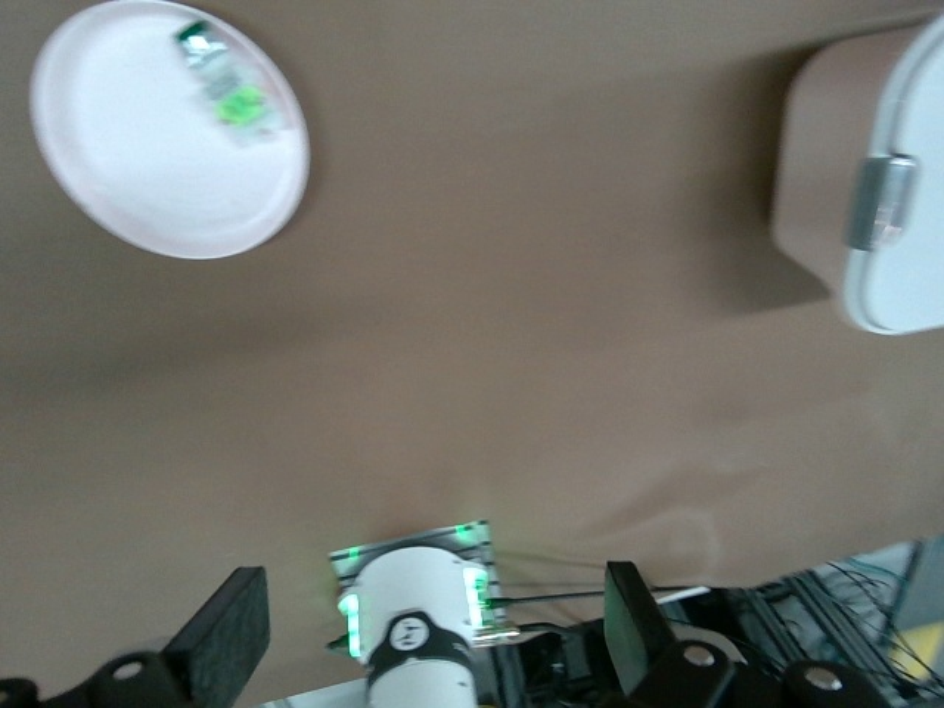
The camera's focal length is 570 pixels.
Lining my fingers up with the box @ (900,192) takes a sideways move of 30.6 centimetres to the right.
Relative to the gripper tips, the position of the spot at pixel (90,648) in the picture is lower.
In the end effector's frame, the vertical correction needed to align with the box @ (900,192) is 15.9 centimetres up.
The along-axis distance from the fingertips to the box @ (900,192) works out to 24.7 centimetres.
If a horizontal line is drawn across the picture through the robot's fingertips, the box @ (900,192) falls above it.
